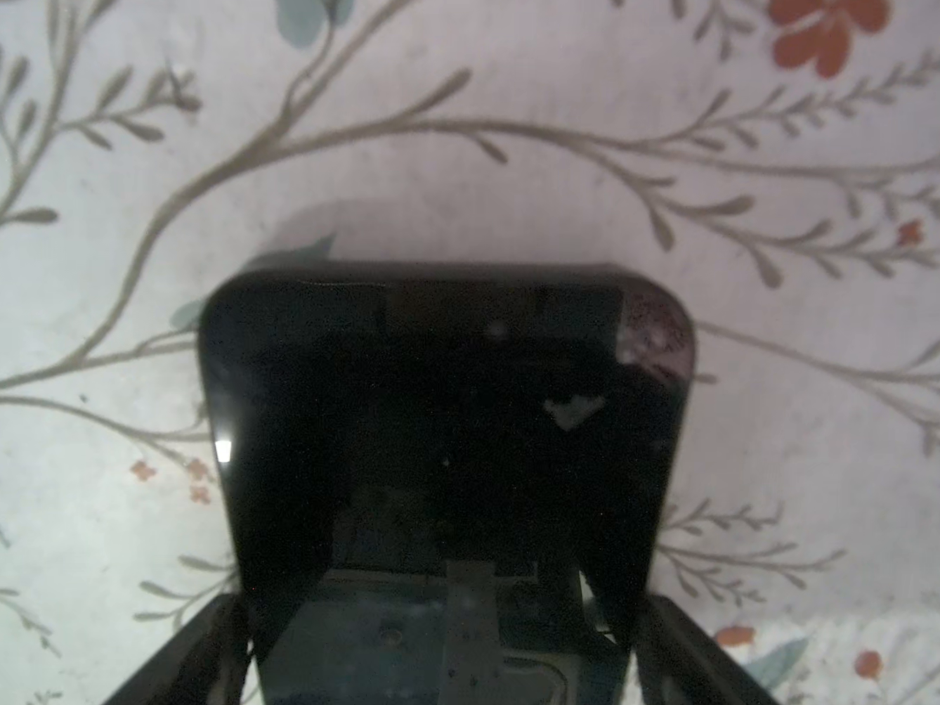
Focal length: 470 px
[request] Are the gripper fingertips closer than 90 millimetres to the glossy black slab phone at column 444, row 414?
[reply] Yes
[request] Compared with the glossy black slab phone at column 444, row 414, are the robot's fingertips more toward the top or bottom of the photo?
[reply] Bottom
